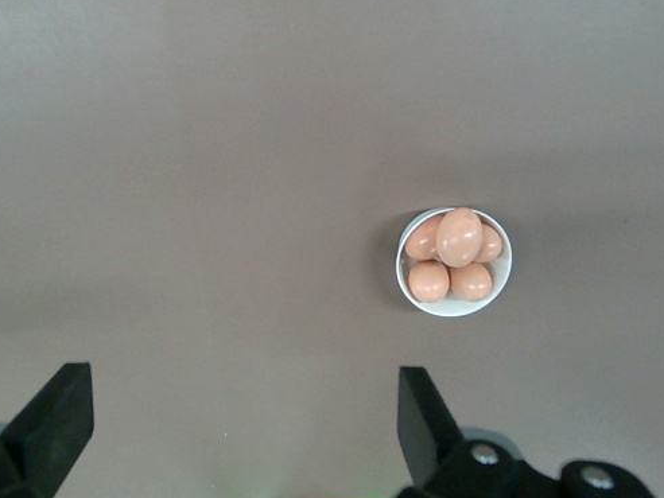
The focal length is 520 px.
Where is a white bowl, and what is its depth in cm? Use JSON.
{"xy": [450, 307], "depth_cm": 56.6}
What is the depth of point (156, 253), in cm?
58.4
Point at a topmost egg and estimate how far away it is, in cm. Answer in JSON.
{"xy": [459, 232], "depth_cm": 51.8}
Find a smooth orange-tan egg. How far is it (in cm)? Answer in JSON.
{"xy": [430, 276], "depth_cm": 54.4}
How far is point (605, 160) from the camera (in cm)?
55.8
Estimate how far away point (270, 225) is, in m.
0.576
